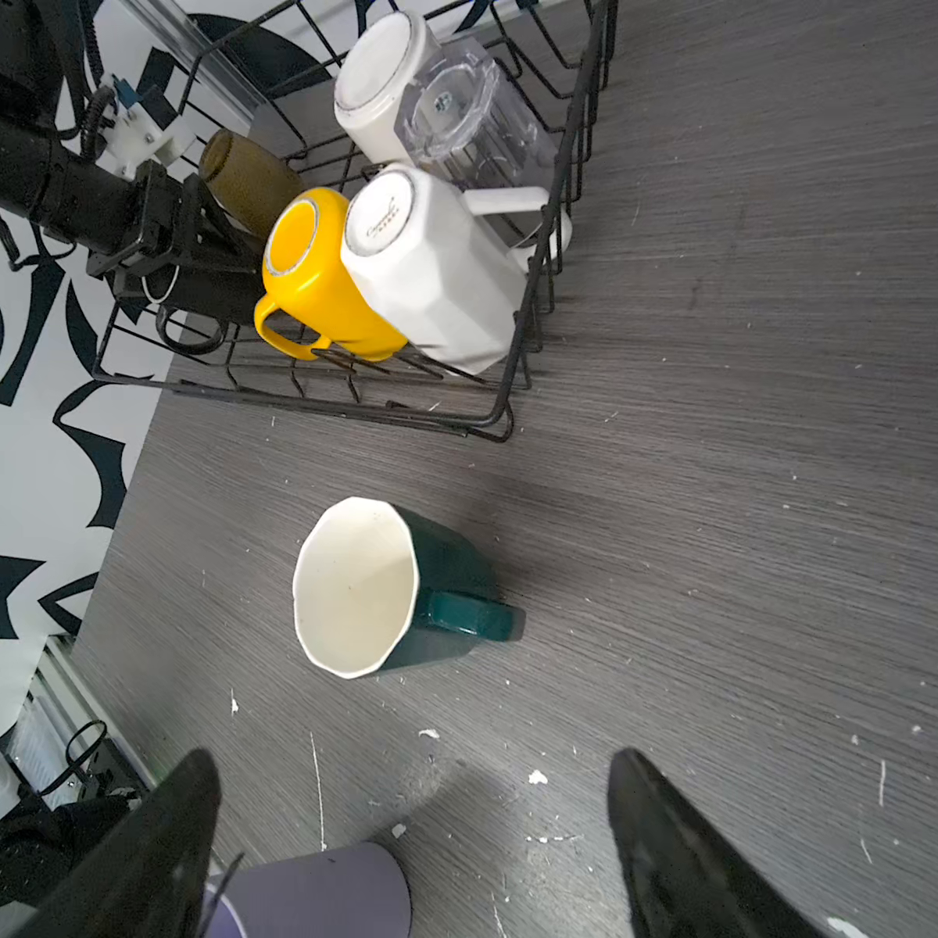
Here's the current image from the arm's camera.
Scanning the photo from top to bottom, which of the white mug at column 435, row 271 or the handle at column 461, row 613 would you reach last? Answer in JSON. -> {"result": "the handle"}
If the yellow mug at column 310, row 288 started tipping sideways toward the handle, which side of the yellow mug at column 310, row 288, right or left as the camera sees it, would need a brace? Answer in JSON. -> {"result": "right"}
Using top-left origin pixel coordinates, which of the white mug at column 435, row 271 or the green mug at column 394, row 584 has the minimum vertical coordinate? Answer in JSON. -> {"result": "the white mug"}
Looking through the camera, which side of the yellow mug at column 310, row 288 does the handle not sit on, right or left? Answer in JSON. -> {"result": "left"}
